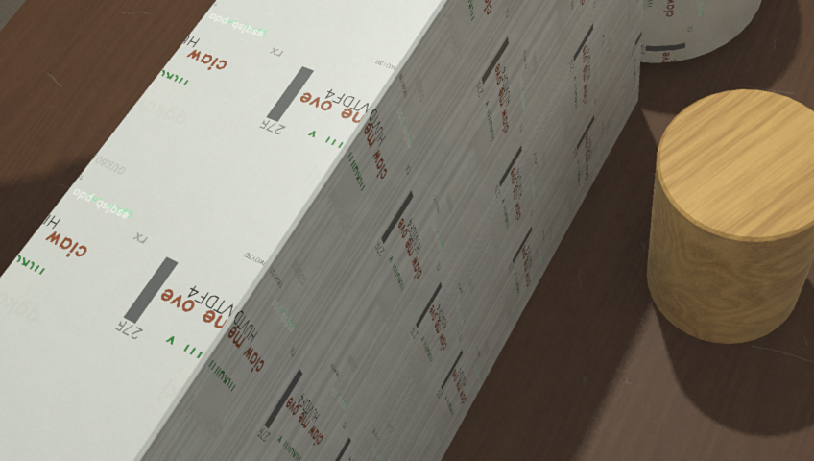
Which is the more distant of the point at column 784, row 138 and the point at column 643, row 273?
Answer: point at column 643, row 273
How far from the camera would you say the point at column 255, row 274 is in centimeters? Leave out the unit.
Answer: 19.2
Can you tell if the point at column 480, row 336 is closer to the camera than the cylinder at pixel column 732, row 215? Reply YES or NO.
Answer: NO
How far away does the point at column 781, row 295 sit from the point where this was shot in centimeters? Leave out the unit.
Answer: 33.0
